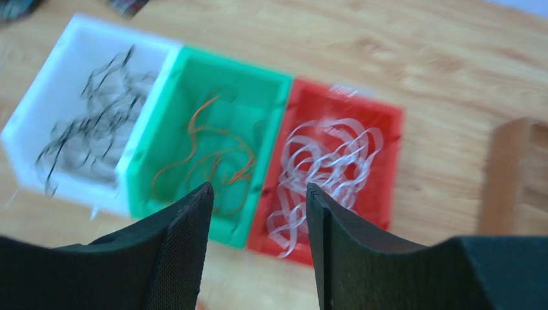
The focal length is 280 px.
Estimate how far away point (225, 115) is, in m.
0.35
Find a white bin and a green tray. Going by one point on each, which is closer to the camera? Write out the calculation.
White bin: at (94, 40), depth ≈ 29.8 cm
Green tray: at (246, 112), depth ≈ 35.4 cm
Comparison: 29.8 < 35.4
Closer to the camera: white bin
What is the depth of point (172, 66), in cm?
28.1
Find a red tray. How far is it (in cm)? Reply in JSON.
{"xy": [316, 103], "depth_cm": 29.8}
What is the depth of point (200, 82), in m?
0.32
